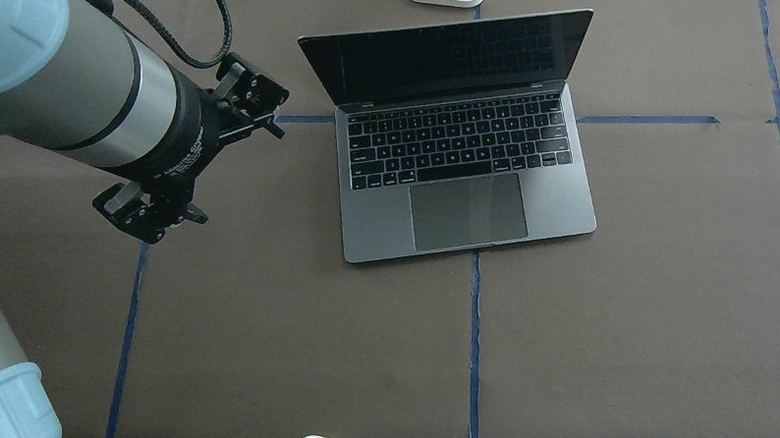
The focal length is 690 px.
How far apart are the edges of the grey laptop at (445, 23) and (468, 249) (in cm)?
30.6
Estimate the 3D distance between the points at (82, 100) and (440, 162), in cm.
55.7
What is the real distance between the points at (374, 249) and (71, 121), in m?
0.514
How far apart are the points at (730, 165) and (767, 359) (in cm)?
24.6
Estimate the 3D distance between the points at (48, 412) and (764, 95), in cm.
85.3
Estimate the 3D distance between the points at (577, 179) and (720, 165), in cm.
18.9
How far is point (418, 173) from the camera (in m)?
0.857
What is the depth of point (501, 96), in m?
0.898
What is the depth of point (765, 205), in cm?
85.8
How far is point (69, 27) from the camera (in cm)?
29.5
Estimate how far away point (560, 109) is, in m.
0.894
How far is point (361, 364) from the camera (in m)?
0.789
